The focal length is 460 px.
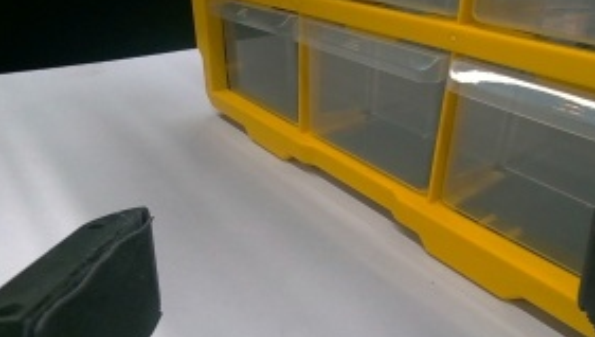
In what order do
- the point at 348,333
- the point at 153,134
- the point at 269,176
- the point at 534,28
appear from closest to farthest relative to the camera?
the point at 534,28 < the point at 348,333 < the point at 269,176 < the point at 153,134

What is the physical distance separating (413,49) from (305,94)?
109mm

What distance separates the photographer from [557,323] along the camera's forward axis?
0.209 m

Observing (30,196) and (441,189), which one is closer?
(441,189)

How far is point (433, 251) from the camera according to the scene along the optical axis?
0.812 feet

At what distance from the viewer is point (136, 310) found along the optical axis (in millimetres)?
81

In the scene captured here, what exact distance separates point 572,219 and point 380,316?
0.317 feet

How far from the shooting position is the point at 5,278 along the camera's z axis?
238 millimetres

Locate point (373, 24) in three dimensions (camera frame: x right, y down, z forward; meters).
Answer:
(0.041, -0.077, 0.249)

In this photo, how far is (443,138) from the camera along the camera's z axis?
23.1cm

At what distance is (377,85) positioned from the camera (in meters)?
0.266

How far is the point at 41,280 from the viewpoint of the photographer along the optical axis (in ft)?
0.216

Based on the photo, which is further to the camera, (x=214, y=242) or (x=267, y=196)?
(x=267, y=196)

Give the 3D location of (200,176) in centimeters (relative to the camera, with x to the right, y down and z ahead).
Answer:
(-6.9, 0.6, 33.5)

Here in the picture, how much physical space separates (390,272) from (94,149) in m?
0.260

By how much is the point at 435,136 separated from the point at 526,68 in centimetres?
6.4

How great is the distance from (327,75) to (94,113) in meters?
0.250

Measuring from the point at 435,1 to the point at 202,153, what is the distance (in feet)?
0.707

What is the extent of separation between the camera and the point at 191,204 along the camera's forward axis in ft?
0.993

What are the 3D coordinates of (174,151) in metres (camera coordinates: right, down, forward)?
(-0.097, -0.013, 0.372)

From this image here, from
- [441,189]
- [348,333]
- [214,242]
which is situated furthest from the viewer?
[214,242]

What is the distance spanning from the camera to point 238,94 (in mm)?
414

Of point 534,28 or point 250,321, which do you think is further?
point 250,321
